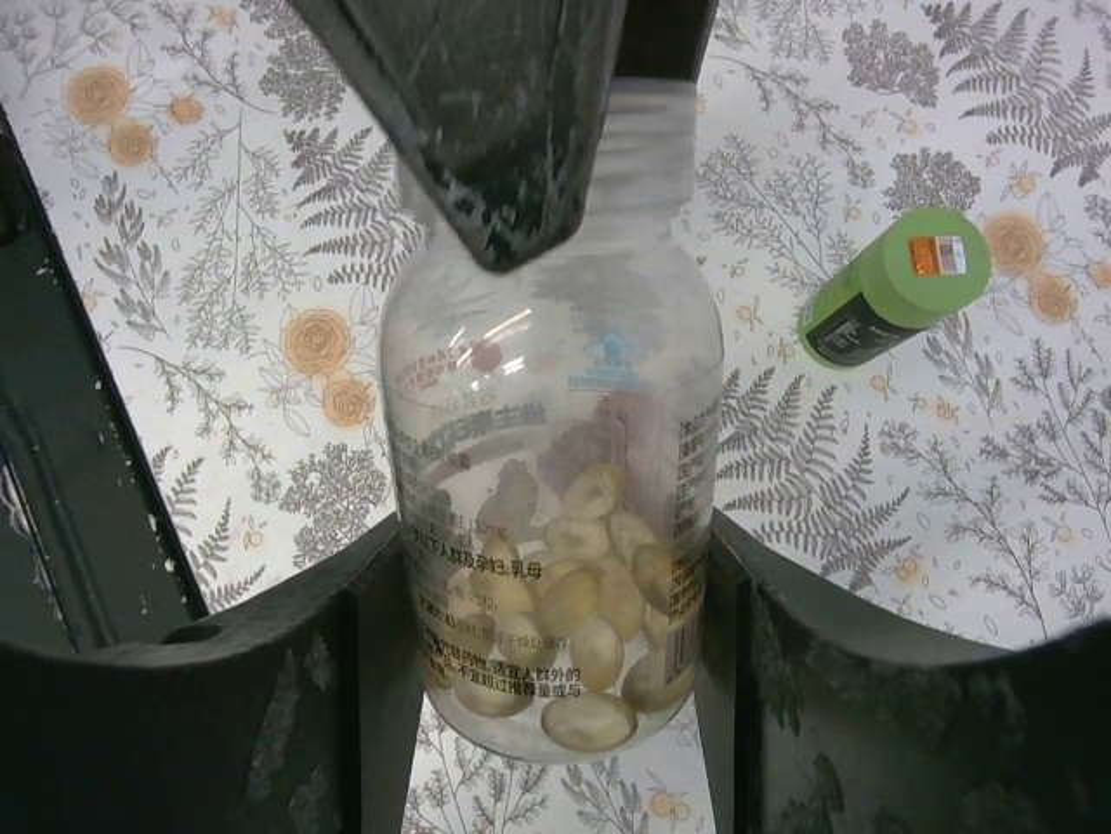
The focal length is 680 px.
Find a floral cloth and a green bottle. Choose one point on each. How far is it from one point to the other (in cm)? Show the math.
Floral cloth: pixel (214, 172), depth ≈ 41.3 cm
Green bottle: pixel (924, 270), depth ≈ 30.0 cm
Difference across the image ≈ 38.4 cm
Depth difference = 41.3 - 30.0 = 11.3 cm
Straight-line distance = √(difference across the image² + depth difference²) = √(38.4² + 11.3²) = 40.0 cm
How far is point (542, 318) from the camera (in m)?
0.083
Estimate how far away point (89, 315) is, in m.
0.396
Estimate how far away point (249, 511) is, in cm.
38.0
